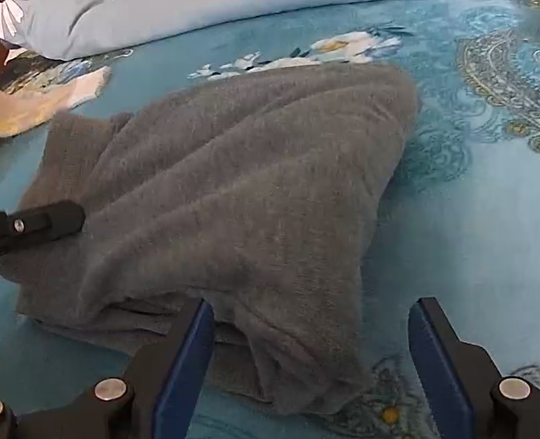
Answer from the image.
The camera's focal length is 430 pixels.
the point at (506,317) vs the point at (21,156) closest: point at (506,317)
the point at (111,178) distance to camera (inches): 8.4
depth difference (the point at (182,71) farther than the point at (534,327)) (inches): 13.2
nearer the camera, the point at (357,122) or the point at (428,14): point at (357,122)
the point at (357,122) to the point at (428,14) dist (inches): 12.9
